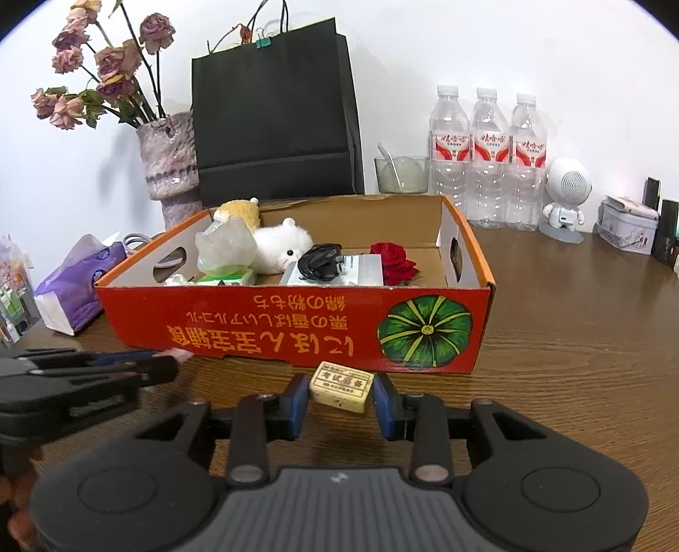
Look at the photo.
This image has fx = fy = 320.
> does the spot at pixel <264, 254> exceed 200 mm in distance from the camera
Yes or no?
yes
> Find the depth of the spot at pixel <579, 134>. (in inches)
14.4 in
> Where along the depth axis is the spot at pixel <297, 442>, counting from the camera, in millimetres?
176 mm
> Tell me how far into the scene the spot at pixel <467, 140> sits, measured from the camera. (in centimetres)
39.6 cm
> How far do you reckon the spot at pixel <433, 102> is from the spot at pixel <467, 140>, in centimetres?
9.4 cm
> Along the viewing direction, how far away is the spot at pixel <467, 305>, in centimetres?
17.4 cm
